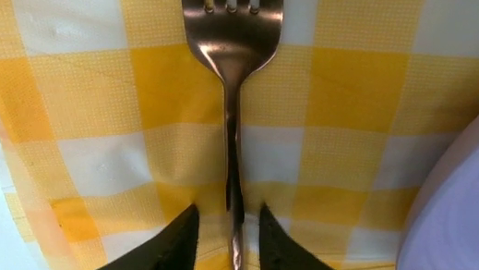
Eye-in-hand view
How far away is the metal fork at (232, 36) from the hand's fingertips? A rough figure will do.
74 millimetres
